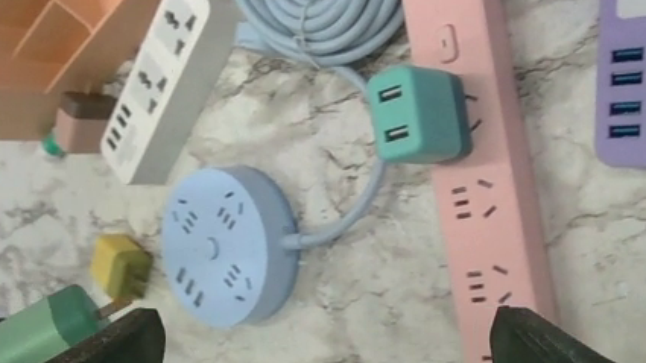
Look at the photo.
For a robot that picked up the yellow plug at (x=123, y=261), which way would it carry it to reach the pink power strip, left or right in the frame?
right

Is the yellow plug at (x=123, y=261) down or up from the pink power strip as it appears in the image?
down

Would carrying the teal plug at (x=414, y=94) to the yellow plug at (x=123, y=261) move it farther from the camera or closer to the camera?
farther

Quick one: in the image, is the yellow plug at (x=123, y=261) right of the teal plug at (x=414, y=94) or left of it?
left

